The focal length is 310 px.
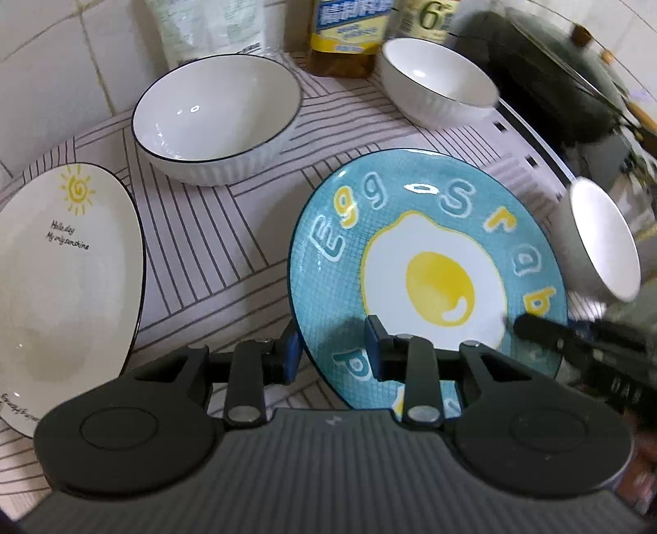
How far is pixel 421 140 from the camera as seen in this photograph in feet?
0.857

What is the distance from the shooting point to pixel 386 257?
0.647ft

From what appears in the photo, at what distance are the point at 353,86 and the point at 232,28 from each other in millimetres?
139

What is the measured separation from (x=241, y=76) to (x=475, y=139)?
234 millimetres

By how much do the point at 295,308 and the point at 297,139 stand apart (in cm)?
15.5

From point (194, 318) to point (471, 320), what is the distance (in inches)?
7.11

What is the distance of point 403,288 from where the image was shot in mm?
194

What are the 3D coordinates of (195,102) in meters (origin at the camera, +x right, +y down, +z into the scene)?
(-0.108, -0.136, 0.204)

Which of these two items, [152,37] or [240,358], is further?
[152,37]

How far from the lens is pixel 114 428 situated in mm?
51

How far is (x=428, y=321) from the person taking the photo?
0.625 ft

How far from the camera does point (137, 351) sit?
16.3cm

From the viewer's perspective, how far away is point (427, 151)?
198 millimetres

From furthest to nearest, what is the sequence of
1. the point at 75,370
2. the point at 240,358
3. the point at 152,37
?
the point at 152,37 → the point at 75,370 → the point at 240,358

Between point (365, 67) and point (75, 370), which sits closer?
point (75, 370)

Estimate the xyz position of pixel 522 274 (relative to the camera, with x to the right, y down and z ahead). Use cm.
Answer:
(14.4, 0.2, 20.2)

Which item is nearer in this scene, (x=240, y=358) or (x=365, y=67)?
(x=240, y=358)

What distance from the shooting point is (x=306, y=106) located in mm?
254

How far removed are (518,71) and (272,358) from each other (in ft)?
1.476

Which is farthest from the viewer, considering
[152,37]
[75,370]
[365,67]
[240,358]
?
[365,67]

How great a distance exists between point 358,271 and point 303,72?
236mm

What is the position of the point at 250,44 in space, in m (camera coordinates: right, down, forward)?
(-0.074, -0.212, 0.224)

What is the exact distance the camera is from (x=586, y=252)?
0.173 metres
